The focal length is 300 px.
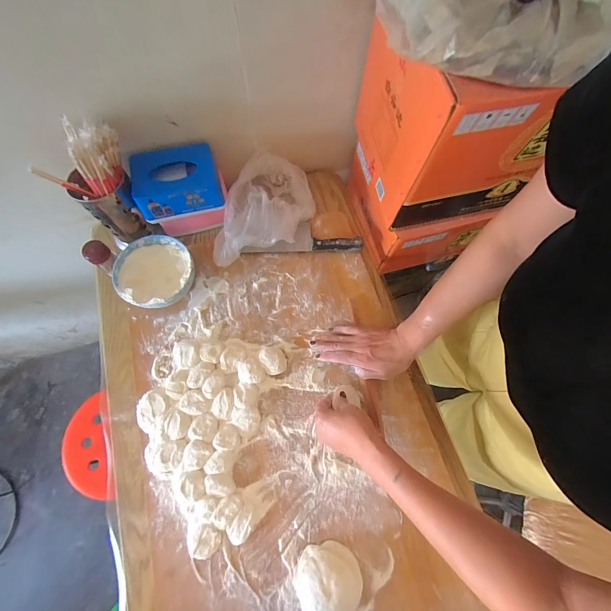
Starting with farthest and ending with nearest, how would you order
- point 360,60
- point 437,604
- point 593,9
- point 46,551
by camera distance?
point 46,551
point 360,60
point 437,604
point 593,9

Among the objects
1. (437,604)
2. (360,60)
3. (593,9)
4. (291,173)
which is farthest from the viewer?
(291,173)

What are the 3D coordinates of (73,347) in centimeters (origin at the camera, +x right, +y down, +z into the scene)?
(-96.9, 17.6, 127.2)

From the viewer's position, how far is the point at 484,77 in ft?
1.10

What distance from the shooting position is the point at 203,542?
0.47 m

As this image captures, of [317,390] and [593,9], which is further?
[317,390]

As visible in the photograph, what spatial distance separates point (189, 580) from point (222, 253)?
543mm

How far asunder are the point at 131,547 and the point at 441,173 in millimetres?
766

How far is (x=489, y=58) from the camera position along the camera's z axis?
322 millimetres

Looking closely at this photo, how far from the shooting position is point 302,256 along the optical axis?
0.66m

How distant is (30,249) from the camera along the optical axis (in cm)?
76.9

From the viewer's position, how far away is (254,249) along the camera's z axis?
0.65m

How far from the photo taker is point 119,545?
0.50 metres

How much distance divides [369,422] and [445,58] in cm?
45.2

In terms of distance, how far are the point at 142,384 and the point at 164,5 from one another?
1.996 ft

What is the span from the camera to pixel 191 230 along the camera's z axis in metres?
0.69

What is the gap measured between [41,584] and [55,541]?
0.372ft

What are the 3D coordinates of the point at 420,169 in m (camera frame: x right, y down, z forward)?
(0.166, -0.196, 0.438)

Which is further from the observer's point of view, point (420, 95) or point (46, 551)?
point (46, 551)

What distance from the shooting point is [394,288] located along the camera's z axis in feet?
3.56

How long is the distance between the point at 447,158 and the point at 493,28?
0.449ft

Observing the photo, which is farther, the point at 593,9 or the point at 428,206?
the point at 428,206

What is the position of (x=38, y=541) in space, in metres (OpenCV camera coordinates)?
(-0.928, 0.820, 1.056)
